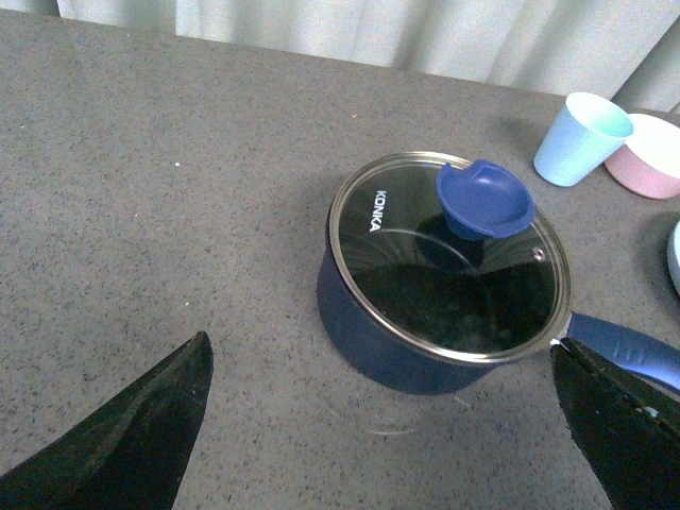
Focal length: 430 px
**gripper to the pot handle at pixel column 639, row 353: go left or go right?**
right

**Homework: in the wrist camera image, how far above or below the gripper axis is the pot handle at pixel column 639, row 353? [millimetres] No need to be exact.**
110 mm down

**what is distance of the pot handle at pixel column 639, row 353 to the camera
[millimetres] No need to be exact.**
approx. 261 mm

